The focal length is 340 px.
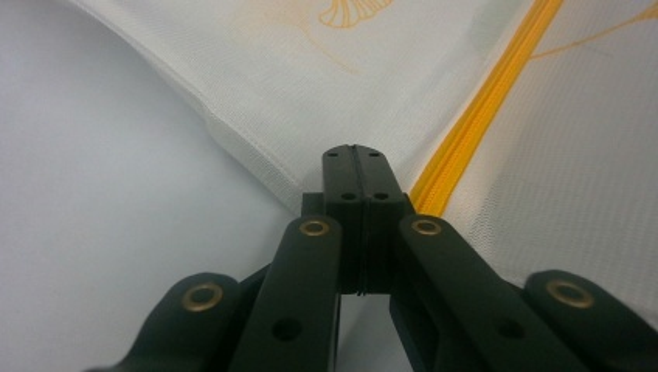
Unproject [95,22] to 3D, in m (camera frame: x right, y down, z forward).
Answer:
(-0.099, -0.069, 0.141)

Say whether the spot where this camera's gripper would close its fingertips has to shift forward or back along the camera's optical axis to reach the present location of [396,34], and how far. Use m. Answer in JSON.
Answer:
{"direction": "forward", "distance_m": 0.032}

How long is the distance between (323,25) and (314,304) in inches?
4.84

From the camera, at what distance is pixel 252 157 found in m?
0.115

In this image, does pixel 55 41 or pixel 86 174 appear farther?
pixel 55 41

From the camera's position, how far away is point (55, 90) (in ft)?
0.413

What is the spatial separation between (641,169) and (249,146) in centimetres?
13.8

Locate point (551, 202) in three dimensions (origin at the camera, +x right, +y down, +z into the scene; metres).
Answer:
(0.076, 0.005, 0.114)

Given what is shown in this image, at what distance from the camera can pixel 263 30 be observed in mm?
134

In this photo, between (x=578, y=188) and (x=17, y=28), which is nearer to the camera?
(x=578, y=188)

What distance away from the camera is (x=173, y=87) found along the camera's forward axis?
12.8 cm

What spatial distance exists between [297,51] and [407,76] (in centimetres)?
4.5

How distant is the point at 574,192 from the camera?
0.115 m

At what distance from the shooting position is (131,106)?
0.407 ft

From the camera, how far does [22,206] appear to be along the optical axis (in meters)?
0.106

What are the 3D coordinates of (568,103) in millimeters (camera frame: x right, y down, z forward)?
(94, -33, 132)

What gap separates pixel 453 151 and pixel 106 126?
12.3cm

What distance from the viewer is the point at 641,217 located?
0.365 ft

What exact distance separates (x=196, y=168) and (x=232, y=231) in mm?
27

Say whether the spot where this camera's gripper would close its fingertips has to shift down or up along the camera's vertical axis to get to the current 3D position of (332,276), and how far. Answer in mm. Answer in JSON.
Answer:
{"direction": "down", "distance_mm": 19}

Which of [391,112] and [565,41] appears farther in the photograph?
[565,41]

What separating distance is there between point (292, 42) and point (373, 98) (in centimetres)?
4.0

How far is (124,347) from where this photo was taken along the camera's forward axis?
9.0 centimetres

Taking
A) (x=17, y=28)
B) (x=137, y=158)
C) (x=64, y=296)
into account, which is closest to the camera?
(x=64, y=296)

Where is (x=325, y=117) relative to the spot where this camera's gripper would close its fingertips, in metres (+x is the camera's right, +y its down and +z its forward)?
(-0.006, -0.020, 0.013)

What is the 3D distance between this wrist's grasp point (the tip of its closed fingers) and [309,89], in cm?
4.1

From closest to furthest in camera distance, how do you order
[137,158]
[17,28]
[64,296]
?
[64,296] → [137,158] → [17,28]
